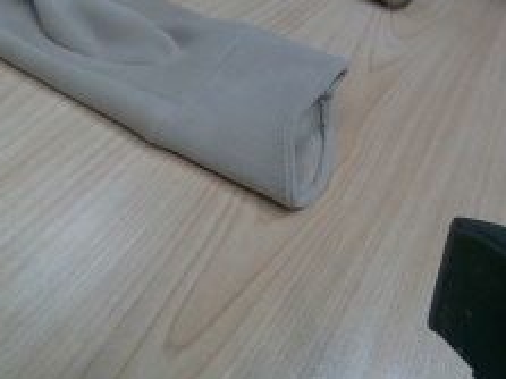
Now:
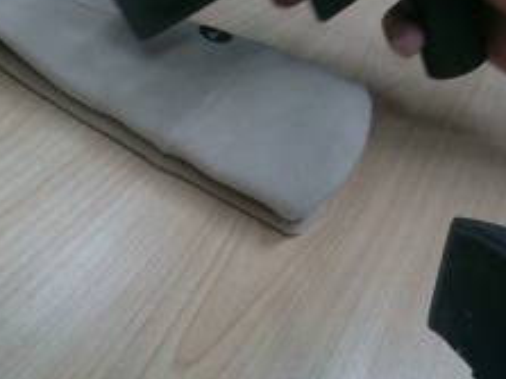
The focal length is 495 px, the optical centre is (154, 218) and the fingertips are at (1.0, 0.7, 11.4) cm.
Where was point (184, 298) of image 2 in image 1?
[177, 278]
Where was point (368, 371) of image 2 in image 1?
[371, 353]
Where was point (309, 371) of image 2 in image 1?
[309, 353]
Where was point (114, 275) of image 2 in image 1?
[102, 254]
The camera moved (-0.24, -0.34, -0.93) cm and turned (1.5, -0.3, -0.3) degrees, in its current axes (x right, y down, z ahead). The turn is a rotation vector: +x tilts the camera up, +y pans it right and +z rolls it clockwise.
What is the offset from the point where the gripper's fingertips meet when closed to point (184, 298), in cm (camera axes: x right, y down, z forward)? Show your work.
In image 1: (177, 278)
Lens distortion: small
Without the rotation = (177, 278) rotated by (-1.5, 0.3, 0.3) degrees = (179, 291)
Disparity in y = 291 − 298 = -7 px, too small to triangulate
Estimated depth ≈ 15.7 cm
Right of the camera = (x − centre x) × depth ÷ focal length = (184 − 154) × 15.7 ÷ 495 = 1.0 cm
Down from the camera = (y − centre y) × depth ÷ focal length = (298 − 218) × 15.7 ÷ 495 = 2.5 cm
From the fingertips = (right, down, depth) − fingertips = (1.0, 2.5, 15.7) − (1.0, 0.7, 11.4) = (0.0, 1.8, 4.3) cm
Would the fingertips close on that exact spot? no
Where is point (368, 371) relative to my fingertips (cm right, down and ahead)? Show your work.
In image 1: (371, 353)
Lens distortion: small
Without the rotation = (371, 353) rotated by (-1.5, 0.3, 0.3) degrees = (375, 369)
Disparity in x = 375 − 368 = 7 px, too small to triangulate
Estimated depth ≈ 14.8 cm
Right of the camera = (x − centre x) × depth ÷ focal length = (368 − 154) × 14.8 ÷ 495 = 6.4 cm
Down from the camera = (y − centre y) × depth ÷ focal length = (371 − 218) × 14.8 ÷ 495 = 4.6 cm
From the fingertips = (right, down, depth) − fingertips = (6.4, 4.6, 14.8) − (1.0, 0.7, 11.4) = (5.4, 3.9, 3.4) cm
Would the fingertips close on that exact spot? no
